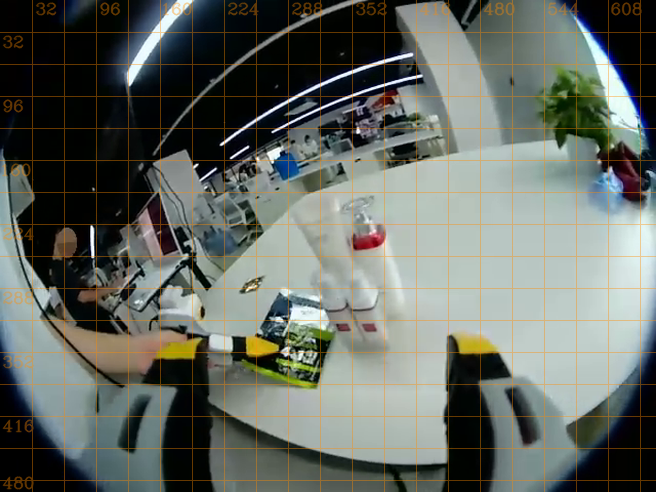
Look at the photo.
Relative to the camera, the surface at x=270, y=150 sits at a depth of 5220 millimetres.
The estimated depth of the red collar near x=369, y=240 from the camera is 233 millimetres.
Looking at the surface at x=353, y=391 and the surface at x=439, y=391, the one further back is the surface at x=353, y=391.
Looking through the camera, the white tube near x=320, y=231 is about 248 millimetres away.
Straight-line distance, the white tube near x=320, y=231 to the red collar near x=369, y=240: 57 millimetres.
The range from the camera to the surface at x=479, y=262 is 283 millimetres.
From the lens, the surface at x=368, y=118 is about 4269 millimetres away.
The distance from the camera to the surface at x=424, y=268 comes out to 337 millimetres.
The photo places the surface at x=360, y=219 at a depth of 233 millimetres.
